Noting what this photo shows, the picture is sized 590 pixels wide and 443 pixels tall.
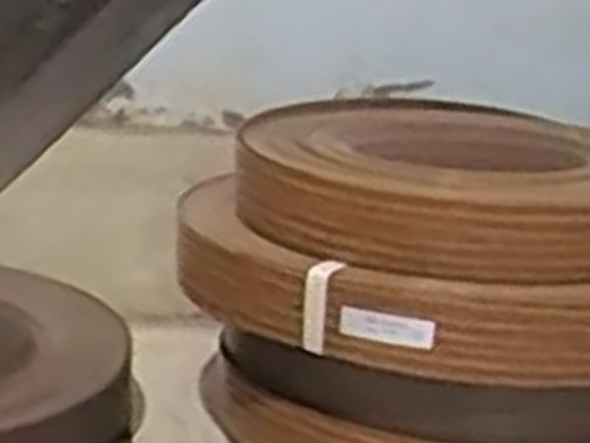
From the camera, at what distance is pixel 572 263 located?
27.98 inches

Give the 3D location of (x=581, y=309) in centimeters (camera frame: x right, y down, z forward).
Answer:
(15.2, 4.6, 70.6)

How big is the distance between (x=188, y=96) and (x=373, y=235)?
308mm

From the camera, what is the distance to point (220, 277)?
76.7cm

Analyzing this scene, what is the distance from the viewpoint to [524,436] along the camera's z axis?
2.319 ft

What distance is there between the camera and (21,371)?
0.791 meters

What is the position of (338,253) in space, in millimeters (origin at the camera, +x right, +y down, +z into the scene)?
(24, 18, 729)

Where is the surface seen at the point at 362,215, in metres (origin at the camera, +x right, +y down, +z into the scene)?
(0.037, -0.003, 0.727)

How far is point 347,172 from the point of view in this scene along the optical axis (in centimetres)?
76.5

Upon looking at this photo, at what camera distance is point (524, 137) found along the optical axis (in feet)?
2.892

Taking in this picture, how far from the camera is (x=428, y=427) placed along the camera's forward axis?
2.323ft

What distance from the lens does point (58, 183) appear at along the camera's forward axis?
999 millimetres

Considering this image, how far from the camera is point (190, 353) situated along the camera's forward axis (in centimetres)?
99.2
